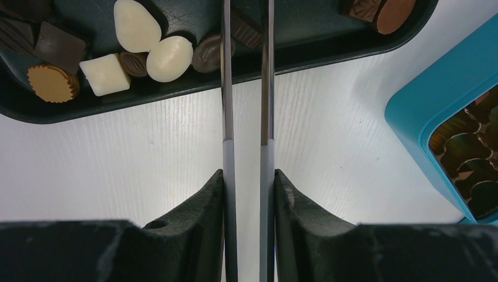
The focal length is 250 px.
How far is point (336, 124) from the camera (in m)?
0.26
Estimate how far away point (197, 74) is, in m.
0.20
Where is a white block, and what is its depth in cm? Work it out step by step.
Location: (108, 77)
Opposite edges: (87, 80), (124, 70)
Size in the image = √((124 - 87)² + (80 - 70)²) = 38 px
Physical size ≈ 2.7 cm
Distance from the camera = focal length × physical size / size in the image = 250 × 2.7 / 38 = 17.8 cm
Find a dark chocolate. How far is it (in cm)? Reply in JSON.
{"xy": [61, 45], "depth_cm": 17.4}
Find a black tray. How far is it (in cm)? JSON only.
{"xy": [322, 38], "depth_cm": 21.0}
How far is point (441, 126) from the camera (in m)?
0.23
